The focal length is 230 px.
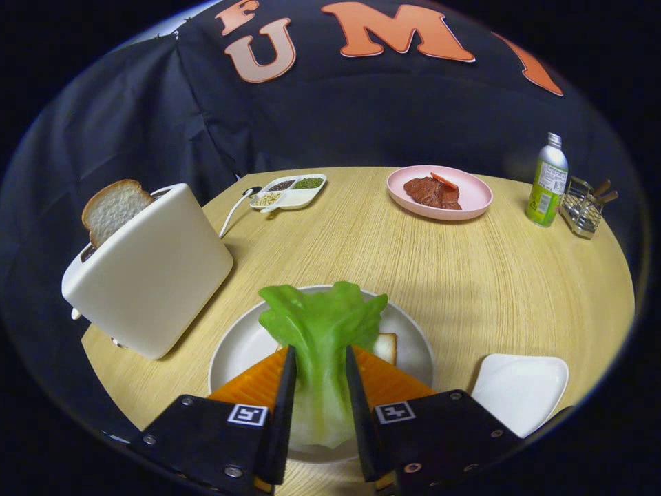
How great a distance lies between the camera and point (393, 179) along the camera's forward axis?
436 mm

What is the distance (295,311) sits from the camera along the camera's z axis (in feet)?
0.515

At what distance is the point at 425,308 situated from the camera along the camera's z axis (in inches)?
8.88

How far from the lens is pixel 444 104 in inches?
16.19

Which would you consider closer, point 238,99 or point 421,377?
point 421,377

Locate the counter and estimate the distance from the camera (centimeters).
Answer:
[492, 275], 23.1 centimeters

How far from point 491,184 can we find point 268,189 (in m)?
0.555

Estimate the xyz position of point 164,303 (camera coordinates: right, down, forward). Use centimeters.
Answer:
(-19.5, 7.3, 20.7)

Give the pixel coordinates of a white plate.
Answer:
(237,344)

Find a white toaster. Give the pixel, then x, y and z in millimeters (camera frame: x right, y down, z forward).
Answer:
(148, 272), at (-196, 28, 184)

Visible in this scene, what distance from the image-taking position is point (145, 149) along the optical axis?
603mm

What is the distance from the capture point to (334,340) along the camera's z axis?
0.450 feet

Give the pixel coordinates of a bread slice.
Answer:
[113, 207]

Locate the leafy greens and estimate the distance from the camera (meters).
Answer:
(320, 337), 0.140 meters

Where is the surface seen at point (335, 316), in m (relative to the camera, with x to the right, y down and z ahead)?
(0.004, 0.057, 0.156)

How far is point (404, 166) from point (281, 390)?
0.682 meters

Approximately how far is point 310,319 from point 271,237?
273 millimetres

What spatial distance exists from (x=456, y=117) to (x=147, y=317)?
2.509 ft

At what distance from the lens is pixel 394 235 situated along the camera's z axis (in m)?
0.331

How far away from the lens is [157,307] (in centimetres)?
19.6

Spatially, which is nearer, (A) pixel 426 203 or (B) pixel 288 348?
(B) pixel 288 348

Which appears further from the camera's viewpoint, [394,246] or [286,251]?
[286,251]
